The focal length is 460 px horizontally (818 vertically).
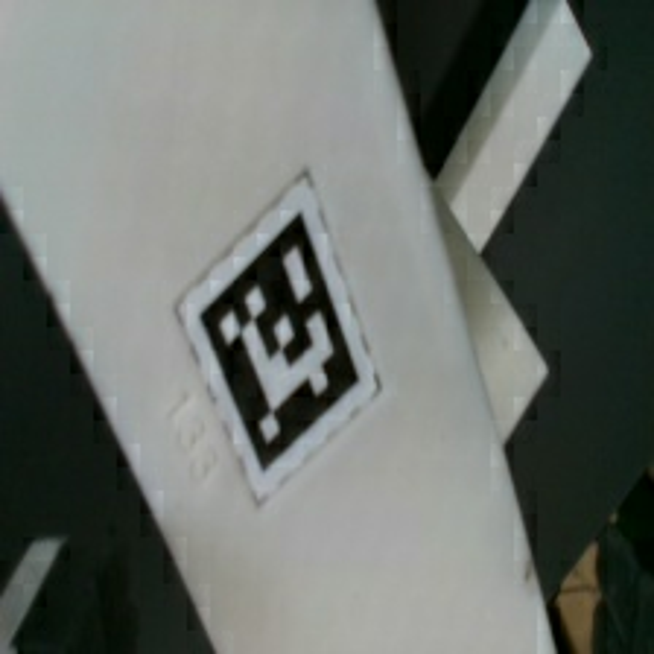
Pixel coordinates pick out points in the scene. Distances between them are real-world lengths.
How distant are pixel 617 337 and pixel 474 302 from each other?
20.5 centimetres

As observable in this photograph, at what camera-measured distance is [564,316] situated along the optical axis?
262 mm

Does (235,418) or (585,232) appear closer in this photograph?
(235,418)

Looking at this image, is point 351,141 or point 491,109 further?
point 491,109

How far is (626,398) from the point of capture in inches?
10.86

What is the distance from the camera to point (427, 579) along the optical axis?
8.7 centimetres

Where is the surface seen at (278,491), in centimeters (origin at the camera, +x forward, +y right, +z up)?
(8.2, -0.9, -1.7)

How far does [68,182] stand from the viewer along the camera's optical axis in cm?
6.9

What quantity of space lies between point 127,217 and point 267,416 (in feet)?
0.093

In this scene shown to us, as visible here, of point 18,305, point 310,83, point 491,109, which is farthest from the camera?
point 18,305

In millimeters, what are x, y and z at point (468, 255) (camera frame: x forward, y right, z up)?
(109, 32, 9)

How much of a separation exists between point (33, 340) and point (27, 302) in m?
0.012

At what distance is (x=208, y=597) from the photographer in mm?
85

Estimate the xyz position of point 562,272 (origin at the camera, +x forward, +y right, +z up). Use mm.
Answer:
(257, 128, 15)

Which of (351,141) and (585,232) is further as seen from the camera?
(585,232)

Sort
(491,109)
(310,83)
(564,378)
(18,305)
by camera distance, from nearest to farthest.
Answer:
(310,83)
(491,109)
(18,305)
(564,378)

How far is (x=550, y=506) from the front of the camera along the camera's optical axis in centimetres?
28.7

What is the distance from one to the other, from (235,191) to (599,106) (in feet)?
0.768

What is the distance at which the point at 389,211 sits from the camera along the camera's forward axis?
0.242ft

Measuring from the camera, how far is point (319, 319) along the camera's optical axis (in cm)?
7.7

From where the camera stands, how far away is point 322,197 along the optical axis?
2.86 inches

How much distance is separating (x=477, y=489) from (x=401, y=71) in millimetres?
170
